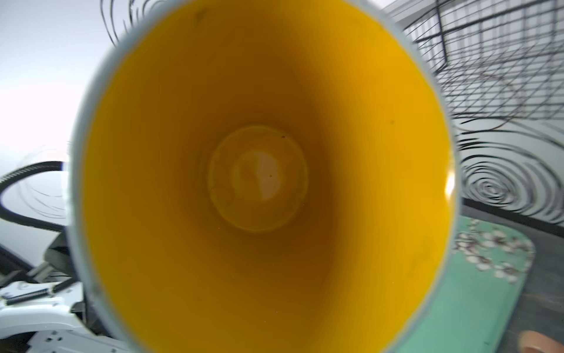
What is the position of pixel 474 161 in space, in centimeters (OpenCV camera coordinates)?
(43.7, -2.8, 43.4)

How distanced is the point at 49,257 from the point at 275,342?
306 millimetres

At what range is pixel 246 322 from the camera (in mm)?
67

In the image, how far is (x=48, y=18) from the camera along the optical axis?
18.43 inches

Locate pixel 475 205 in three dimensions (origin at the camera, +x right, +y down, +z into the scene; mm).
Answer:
(464, 66, 458)

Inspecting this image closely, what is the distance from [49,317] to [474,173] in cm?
81.6

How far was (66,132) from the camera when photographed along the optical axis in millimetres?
525

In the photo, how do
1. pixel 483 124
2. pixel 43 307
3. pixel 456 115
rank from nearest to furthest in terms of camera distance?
pixel 43 307, pixel 483 124, pixel 456 115

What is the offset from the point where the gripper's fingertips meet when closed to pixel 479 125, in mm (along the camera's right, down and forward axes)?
(403, -142, 294)

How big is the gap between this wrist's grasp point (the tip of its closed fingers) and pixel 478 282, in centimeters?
44.4

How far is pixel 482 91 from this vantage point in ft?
1.166

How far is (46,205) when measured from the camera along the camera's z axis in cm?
55.1

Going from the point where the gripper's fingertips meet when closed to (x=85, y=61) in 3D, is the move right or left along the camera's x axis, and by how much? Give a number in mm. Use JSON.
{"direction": "left", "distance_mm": 487}

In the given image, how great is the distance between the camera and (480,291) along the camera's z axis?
330 millimetres

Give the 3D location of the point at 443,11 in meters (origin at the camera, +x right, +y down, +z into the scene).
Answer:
(0.260, -0.237, 0.305)

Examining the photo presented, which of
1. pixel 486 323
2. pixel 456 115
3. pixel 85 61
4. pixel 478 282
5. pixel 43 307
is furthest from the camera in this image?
pixel 85 61

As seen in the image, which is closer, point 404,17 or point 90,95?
point 90,95

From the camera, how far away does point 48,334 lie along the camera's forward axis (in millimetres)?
343

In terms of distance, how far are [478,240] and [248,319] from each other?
0.517 m

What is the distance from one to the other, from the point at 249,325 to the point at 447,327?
16.68 inches

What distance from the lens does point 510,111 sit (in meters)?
0.339

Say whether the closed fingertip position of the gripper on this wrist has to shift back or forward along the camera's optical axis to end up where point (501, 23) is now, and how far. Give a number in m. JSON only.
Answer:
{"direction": "forward", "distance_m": 0.181}

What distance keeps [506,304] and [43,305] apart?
26.83 inches

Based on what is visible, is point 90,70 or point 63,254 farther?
point 90,70

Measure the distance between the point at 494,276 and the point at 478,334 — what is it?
0.319 ft

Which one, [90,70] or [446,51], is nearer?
[446,51]

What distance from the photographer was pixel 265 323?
6.7 centimetres
